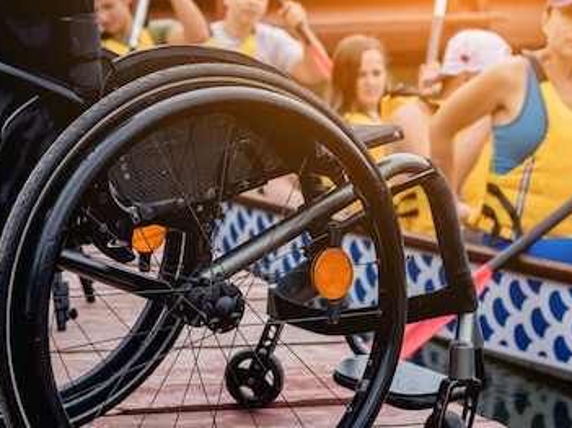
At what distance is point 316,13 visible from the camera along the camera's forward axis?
1314 cm

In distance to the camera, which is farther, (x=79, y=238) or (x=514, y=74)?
(x=514, y=74)

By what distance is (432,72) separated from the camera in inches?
223

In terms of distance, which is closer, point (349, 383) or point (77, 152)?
point (77, 152)

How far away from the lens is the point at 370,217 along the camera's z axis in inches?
69.5

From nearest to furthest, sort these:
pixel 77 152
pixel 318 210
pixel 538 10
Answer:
pixel 77 152, pixel 318 210, pixel 538 10

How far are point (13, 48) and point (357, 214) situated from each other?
0.53 metres

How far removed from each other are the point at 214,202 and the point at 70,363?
44.8 inches

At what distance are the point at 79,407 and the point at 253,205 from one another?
3445 mm

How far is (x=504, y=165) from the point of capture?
403cm

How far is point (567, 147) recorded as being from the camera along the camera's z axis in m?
3.94

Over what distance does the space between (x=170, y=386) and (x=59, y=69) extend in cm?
103

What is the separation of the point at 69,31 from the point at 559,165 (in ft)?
8.54

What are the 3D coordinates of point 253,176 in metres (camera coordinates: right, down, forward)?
(-0.05, -0.05, 1.80)

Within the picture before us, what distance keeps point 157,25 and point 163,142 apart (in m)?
6.65

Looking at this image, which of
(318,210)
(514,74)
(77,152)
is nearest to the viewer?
(77,152)

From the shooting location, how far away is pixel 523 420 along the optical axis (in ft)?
13.8

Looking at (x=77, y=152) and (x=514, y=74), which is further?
(x=514, y=74)

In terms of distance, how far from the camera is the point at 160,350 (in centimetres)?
211

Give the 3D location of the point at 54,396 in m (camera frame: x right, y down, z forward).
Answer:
(-0.28, 0.22, 1.50)

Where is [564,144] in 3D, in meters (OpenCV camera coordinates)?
(0.88, -0.22, 3.94)

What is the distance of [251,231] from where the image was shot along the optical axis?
18.2 ft

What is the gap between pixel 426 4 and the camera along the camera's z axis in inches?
540
